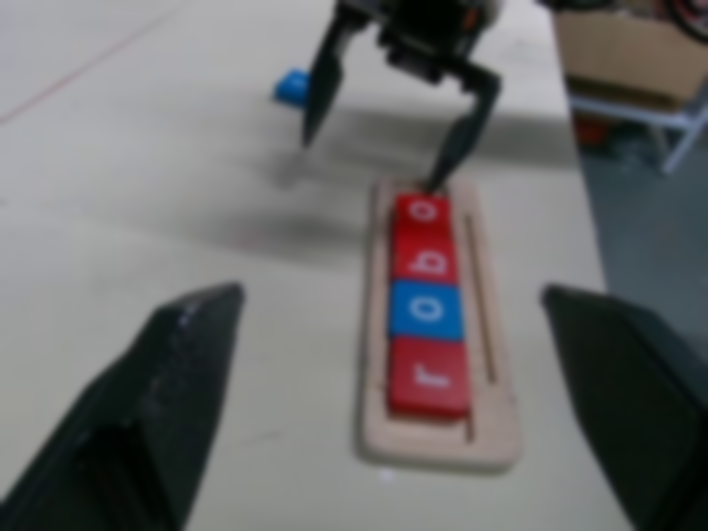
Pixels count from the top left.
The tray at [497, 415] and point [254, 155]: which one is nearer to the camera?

The tray at [497, 415].

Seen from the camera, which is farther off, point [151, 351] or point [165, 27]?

Point [165, 27].

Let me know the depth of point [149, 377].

2.4in.

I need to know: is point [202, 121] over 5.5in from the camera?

Yep.

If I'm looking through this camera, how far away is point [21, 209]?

9.2in.

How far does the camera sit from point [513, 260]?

9.3in.

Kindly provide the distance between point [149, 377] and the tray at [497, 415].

5.8in.

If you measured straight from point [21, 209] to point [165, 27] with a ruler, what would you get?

10.6in.

